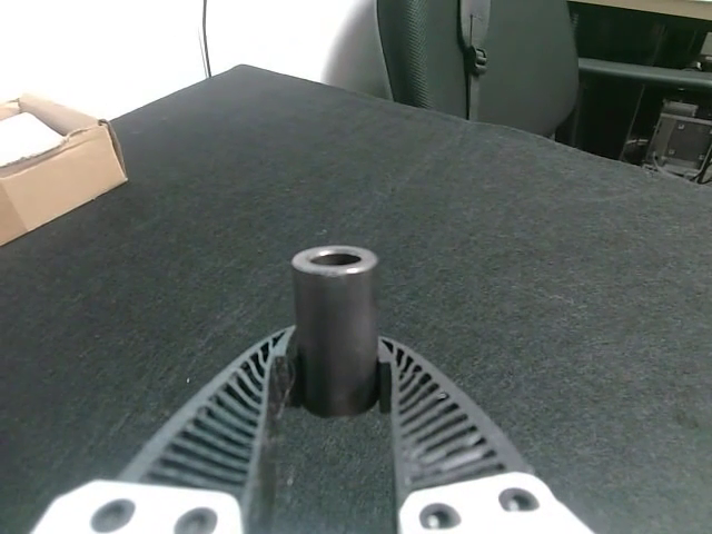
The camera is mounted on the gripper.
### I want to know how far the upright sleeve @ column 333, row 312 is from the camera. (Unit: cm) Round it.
11 centimetres.

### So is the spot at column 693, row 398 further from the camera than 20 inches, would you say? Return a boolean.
False

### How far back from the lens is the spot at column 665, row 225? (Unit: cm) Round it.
33 centimetres.

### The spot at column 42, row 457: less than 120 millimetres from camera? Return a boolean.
False

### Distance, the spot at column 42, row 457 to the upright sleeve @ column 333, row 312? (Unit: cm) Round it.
19 centimetres.

